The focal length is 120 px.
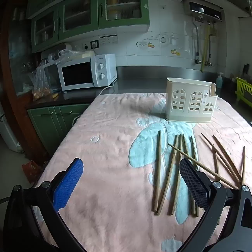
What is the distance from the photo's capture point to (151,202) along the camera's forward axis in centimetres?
18.8

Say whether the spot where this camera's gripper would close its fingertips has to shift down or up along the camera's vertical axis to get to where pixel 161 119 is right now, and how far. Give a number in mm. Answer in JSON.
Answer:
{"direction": "up", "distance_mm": 59}

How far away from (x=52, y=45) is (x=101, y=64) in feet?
1.918

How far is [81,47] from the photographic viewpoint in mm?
977

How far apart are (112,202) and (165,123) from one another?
30.2 cm

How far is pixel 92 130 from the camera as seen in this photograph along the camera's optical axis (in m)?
0.388

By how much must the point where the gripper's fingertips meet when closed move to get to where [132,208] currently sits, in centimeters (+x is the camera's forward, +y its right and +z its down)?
(5.0, 0.5, 11.7)

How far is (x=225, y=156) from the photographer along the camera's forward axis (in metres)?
0.241

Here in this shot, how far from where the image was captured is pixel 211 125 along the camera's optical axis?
36.1cm

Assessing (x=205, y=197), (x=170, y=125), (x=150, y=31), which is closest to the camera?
(x=205, y=197)

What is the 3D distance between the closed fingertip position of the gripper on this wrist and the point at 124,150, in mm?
179

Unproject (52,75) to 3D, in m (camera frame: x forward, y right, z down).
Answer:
(0.921, -0.718, -0.485)

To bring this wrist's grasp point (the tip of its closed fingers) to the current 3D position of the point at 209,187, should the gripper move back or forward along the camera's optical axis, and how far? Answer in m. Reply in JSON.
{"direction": "back", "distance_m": 0.072}

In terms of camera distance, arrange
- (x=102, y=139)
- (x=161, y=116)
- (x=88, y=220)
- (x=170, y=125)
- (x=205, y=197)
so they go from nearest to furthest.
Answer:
1. (x=205, y=197)
2. (x=88, y=220)
3. (x=102, y=139)
4. (x=170, y=125)
5. (x=161, y=116)

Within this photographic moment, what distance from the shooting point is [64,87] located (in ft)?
2.923

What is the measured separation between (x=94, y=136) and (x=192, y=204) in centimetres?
31.7

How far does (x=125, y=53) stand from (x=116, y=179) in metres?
1.110

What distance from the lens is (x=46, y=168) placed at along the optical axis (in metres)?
0.258

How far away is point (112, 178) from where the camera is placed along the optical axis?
24.0 cm

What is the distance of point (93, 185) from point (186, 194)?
193 mm

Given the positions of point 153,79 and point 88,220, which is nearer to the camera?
point 88,220

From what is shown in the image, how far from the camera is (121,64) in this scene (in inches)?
41.97

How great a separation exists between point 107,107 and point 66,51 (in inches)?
26.45

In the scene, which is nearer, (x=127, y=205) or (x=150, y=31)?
(x=127, y=205)

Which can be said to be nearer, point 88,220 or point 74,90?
point 88,220

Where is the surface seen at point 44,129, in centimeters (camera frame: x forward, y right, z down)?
(93.0, -76.5, 3.2)

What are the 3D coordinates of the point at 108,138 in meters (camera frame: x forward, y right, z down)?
(0.351, -0.053, 0.037)
